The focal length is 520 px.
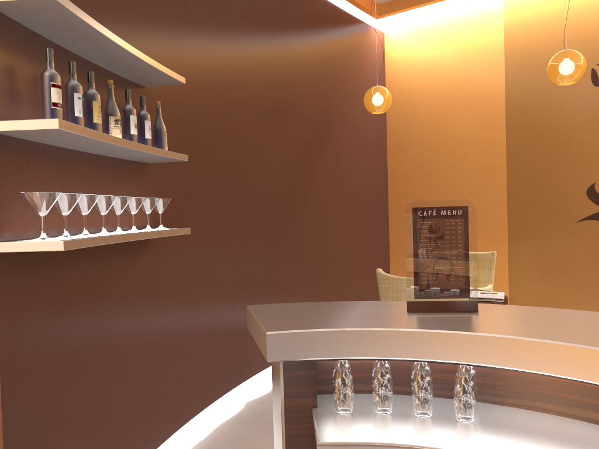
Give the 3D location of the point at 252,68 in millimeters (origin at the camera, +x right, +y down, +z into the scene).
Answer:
(-405, -1340, 4458)

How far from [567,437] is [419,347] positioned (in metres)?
0.47

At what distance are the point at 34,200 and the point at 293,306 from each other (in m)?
1.05

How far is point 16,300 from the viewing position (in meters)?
1.93

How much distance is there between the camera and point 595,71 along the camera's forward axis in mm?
5388

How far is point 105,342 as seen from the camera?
102 inches

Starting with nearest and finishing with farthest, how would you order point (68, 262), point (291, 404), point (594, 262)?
point (291, 404) → point (68, 262) → point (594, 262)

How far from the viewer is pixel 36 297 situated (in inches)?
80.8

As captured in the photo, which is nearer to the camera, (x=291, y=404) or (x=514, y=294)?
(x=291, y=404)

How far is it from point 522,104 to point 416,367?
195 inches

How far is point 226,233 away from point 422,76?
3808 mm

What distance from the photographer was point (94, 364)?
97.7 inches

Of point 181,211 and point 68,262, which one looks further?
point 181,211

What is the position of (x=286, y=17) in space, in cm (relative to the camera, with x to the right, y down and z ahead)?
(-12, -200, 501)

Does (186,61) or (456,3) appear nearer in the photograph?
(186,61)

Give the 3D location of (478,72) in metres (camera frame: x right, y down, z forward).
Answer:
(2.11, -1.79, 6.12)

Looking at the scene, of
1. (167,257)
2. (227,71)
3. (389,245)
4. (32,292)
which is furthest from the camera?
(389,245)

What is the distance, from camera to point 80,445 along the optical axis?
2346 mm

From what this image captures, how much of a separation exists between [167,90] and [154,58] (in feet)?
0.73

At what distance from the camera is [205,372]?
3699 mm

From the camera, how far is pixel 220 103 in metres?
3.98

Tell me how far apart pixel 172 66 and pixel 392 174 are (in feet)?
13.3

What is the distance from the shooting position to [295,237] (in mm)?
5103
